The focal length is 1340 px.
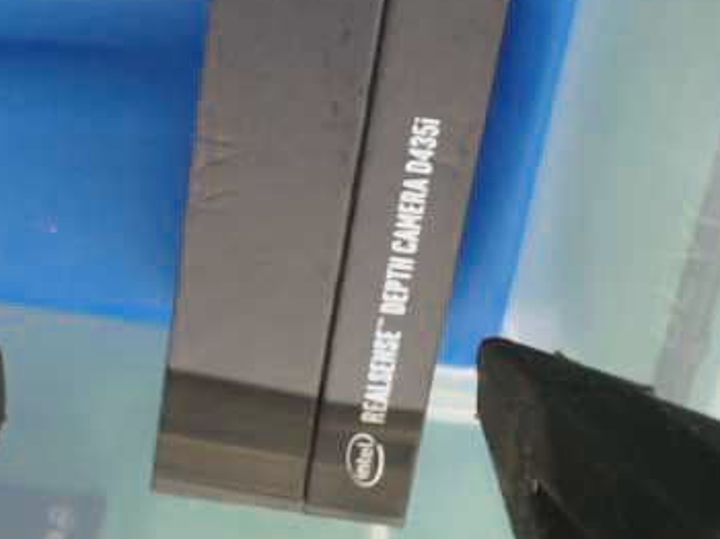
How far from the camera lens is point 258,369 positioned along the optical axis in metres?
0.256

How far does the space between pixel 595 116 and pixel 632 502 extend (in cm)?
21.5

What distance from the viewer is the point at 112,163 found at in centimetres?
33.3

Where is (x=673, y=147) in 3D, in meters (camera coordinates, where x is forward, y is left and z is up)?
(0.271, -0.062, 0.024)

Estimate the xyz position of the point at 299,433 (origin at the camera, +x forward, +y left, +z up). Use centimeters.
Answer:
(26.1, 1.2, -3.2)

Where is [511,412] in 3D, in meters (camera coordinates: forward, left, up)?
(0.148, -0.017, -0.016)

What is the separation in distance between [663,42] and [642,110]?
1.6 centimetres

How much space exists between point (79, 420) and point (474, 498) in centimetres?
9.9

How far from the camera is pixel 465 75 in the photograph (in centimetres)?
24.0

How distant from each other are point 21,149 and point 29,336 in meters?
0.050

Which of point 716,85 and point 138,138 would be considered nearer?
point 716,85

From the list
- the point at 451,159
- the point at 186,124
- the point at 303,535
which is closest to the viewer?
the point at 451,159

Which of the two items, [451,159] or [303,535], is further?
[303,535]

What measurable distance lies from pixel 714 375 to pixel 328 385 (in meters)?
0.071

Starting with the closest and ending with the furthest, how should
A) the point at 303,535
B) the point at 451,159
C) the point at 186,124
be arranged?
the point at 451,159
the point at 303,535
the point at 186,124

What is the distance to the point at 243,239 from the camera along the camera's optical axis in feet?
0.814

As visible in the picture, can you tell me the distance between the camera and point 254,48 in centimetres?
23.8

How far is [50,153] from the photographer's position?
0.332 meters

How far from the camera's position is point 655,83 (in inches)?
11.23

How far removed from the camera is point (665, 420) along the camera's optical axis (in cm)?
11.9

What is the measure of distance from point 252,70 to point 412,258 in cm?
4.5

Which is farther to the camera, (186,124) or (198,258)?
(186,124)

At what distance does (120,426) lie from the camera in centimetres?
32.5
